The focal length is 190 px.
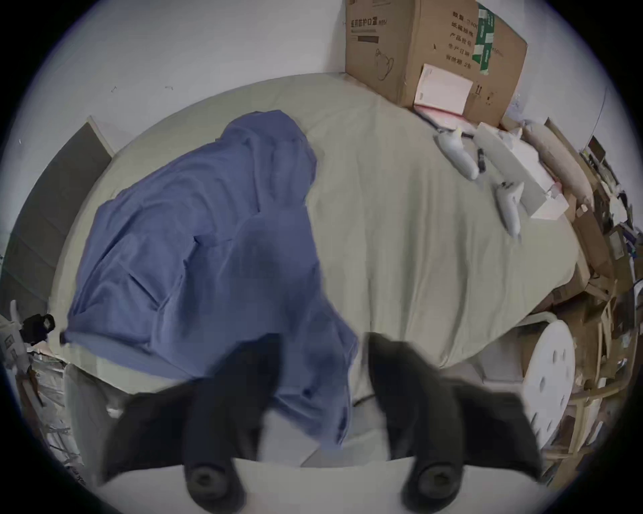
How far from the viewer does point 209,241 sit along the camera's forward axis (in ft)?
0.825

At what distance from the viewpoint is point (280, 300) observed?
0.209m

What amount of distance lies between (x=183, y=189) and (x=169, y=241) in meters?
0.108

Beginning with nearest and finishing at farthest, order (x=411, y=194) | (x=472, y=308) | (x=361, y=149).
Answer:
(x=472, y=308) → (x=411, y=194) → (x=361, y=149)

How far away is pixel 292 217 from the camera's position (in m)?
0.257

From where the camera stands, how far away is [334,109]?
384mm

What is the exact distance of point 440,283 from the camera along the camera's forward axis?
0.191 meters

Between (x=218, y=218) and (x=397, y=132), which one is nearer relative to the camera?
(x=218, y=218)

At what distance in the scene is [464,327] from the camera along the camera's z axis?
0.167 m

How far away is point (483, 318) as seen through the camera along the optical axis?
0.554ft

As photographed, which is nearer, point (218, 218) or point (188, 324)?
point (188, 324)

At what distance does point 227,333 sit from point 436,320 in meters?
0.233

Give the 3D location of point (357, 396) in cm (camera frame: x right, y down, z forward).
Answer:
(3.4, 13.2, 14.8)

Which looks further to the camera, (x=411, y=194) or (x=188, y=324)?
(x=411, y=194)

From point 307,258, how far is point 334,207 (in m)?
0.074

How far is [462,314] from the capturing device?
6.83 inches

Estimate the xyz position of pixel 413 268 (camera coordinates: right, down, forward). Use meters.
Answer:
(0.104, 0.013, 0.199)

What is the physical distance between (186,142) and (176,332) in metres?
0.485

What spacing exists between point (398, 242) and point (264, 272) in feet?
0.544

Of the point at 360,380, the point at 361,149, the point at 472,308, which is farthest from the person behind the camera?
the point at 361,149

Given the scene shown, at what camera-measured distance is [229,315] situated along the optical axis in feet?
0.669

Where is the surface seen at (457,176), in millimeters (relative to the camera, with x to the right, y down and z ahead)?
(252, -151, 274)

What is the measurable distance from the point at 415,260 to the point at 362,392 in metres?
0.154
